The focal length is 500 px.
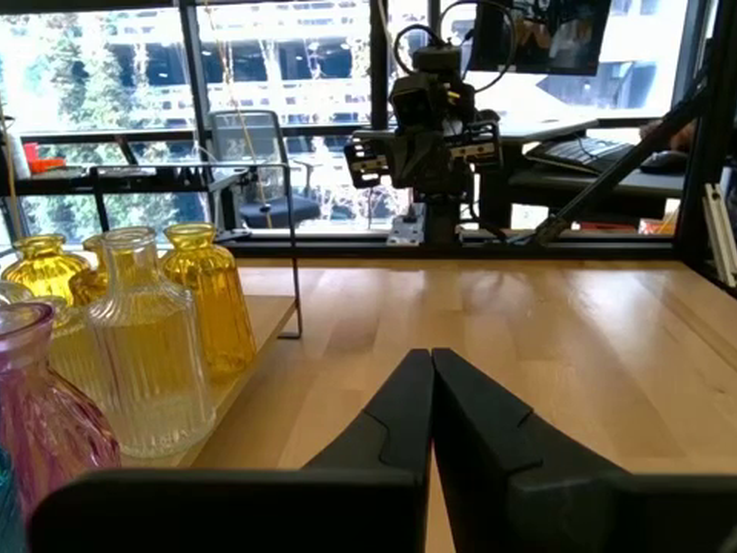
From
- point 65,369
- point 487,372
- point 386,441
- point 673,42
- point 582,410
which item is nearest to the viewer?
point 386,441

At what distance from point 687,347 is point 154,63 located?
2888mm

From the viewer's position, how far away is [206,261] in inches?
13.28

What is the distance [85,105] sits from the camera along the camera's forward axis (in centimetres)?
271.0

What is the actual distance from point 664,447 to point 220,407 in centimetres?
30.6

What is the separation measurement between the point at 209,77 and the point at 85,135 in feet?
2.311

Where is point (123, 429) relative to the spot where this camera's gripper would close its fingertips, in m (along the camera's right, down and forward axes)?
(-0.151, 0.066, 0.173)

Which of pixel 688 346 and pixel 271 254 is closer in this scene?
pixel 688 346

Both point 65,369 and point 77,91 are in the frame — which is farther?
point 77,91

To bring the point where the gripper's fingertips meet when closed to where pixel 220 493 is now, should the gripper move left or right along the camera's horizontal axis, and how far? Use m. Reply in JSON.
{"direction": "left", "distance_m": 0.023}

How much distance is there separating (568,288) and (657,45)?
278.0 cm

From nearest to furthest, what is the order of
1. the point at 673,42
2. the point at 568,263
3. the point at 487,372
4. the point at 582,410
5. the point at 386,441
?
1. the point at 386,441
2. the point at 582,410
3. the point at 487,372
4. the point at 568,263
5. the point at 673,42

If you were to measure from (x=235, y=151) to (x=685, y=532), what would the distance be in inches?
117.36

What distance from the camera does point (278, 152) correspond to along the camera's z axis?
2.814m

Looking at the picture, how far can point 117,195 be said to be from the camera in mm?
2140

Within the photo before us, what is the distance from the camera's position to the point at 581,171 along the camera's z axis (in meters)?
0.898

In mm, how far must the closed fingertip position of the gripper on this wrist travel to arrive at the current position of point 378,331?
411

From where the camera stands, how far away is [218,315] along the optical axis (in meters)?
0.348

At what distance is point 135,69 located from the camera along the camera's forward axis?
105.04 inches

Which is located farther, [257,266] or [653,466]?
[257,266]

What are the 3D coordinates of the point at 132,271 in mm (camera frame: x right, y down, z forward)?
(-131, -3, 279)

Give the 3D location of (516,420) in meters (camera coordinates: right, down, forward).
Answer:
(0.021, 0.021, 0.071)

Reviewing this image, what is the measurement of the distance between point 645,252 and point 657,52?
8.610 feet

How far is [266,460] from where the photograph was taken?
1.119 ft

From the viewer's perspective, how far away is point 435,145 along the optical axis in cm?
54.0

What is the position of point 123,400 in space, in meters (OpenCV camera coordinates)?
(-0.141, 0.072, 0.288)

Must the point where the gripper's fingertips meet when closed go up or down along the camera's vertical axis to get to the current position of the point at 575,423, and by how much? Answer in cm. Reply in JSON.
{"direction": "down", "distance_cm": 8.9}
